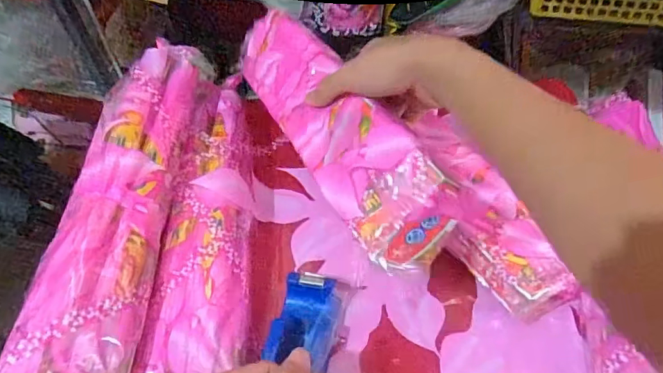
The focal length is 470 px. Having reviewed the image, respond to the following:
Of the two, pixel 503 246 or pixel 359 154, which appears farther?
pixel 503 246

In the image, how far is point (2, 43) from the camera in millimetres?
1145

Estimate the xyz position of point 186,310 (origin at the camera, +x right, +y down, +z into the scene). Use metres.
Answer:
(-0.124, 0.106, 0.400)

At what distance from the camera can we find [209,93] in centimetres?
57.2

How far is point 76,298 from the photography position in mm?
356

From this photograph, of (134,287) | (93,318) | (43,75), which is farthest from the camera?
(43,75)

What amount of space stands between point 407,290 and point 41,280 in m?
0.321

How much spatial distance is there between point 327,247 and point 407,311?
113 millimetres

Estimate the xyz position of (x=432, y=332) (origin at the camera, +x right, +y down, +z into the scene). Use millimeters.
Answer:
(95, 138, 440)

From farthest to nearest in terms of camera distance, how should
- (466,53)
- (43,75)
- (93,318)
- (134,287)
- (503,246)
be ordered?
(43,75)
(503,246)
(134,287)
(93,318)
(466,53)

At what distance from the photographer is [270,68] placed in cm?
50.0

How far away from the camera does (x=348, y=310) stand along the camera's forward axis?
458 mm

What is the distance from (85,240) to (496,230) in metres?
0.364

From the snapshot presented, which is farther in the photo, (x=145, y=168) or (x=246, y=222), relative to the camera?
(x=246, y=222)

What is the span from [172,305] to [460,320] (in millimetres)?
266

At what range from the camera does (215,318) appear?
1.318 ft

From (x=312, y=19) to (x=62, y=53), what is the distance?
770 millimetres

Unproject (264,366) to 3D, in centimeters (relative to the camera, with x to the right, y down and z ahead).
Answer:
(-4.5, 12.1, 31.4)

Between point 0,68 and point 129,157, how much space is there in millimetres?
1044

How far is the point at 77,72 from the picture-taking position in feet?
3.822

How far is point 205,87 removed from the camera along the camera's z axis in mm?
568

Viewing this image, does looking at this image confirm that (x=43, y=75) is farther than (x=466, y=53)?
Yes

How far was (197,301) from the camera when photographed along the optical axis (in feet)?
1.328
